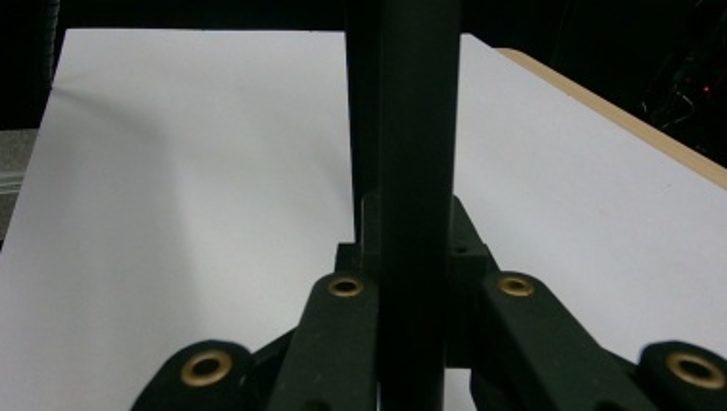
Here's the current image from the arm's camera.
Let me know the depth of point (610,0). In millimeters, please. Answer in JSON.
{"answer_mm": 1313}
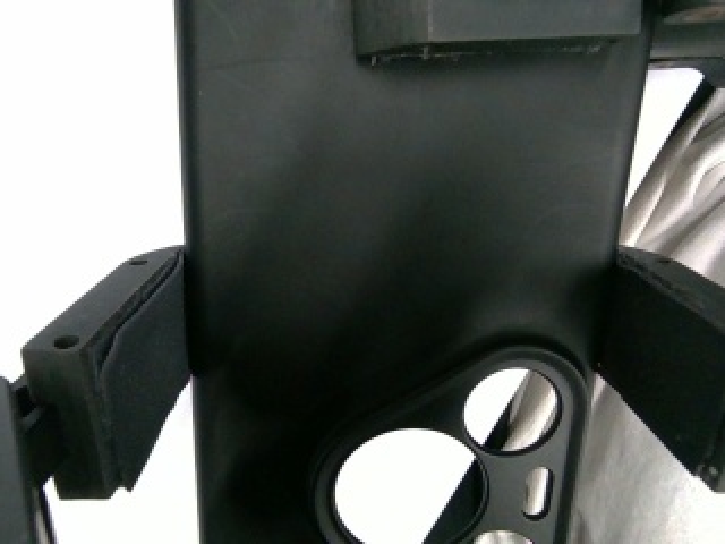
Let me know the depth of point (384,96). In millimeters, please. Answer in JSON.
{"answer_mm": 73}
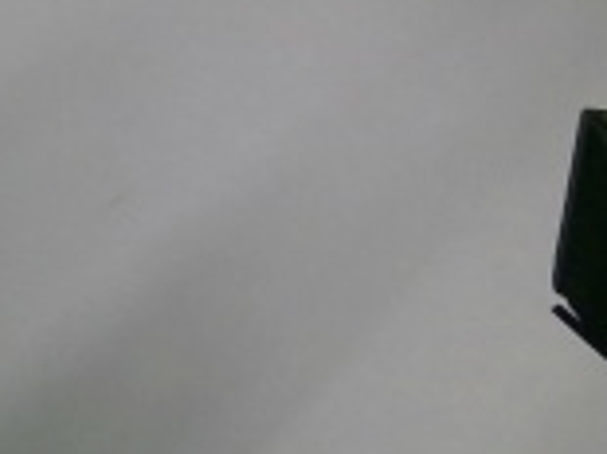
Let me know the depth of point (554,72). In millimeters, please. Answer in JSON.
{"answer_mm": 261}
